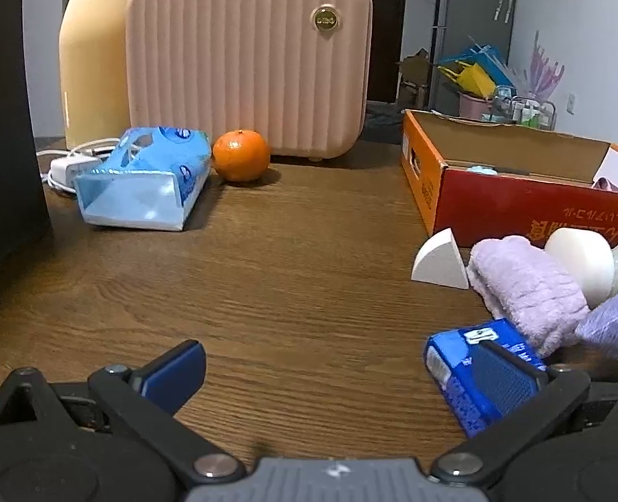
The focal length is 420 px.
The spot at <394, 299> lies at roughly 28.4 centimetres from the camera.
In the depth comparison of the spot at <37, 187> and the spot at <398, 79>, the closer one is the spot at <37, 187>.
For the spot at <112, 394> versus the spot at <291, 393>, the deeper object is the spot at <291, 393>.
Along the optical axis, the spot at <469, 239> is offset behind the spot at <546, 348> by 13.0 centimetres.
